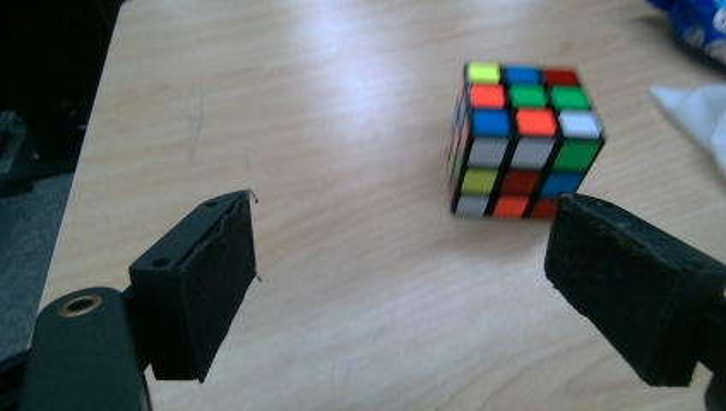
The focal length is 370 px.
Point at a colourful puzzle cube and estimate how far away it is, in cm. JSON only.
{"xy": [528, 137], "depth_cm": 15.5}
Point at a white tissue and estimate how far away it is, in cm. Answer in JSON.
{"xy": [694, 107], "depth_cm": 23.7}
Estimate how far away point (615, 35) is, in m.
0.311
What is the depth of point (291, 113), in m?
0.260
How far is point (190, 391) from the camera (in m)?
0.149
